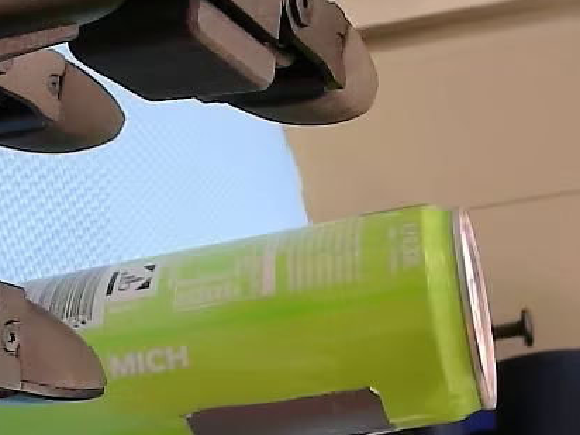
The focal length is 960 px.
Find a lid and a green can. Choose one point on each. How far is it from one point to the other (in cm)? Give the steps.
Lid: at (479, 325), depth ≈ 22.5 cm
Green can: at (341, 328), depth ≈ 22.2 cm
Offset across the image ≈ 3.5 cm
Depth offset = 22.5 − 22.2 = 0.3 cm
Total distance = √(offset across the image² + depth offset²) = √(3.5² + 0.3²) = 3.5 cm
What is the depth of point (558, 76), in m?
2.28
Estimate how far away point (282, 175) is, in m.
0.64
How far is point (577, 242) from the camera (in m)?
2.35
